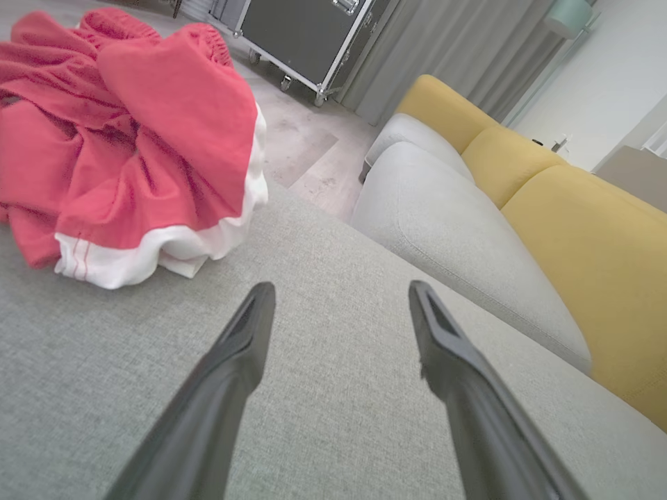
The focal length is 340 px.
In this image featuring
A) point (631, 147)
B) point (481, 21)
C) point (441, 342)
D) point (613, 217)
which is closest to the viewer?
point (441, 342)

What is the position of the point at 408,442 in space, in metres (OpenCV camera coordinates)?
(0.049, 0.126, 0.214)

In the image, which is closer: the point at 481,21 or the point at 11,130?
the point at 11,130

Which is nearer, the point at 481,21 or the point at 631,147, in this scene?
the point at 631,147

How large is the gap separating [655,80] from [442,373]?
234.0 centimetres

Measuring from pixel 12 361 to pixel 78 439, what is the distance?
0.154ft

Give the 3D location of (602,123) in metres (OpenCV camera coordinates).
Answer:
(1.466, -0.691, 1.810)

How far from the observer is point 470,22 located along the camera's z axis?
9.921ft

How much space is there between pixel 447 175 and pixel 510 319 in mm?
701

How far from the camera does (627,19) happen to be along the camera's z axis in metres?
2.20

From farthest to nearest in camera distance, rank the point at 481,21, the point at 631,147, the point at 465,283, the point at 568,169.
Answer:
the point at 481,21
the point at 631,147
the point at 568,169
the point at 465,283

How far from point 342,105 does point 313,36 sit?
1.08 m

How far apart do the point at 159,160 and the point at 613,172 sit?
198.0 centimetres

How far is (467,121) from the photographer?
2.58m

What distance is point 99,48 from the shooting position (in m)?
0.24

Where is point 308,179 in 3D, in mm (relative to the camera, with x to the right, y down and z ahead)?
(-108, -310, 1518)

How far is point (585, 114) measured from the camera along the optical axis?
2.02 metres

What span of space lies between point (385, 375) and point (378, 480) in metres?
0.07

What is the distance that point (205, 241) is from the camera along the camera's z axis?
0.22 m

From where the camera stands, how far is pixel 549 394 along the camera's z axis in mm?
357

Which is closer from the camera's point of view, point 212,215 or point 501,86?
point 212,215

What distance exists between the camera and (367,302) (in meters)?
0.31

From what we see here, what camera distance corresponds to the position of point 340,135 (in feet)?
7.99
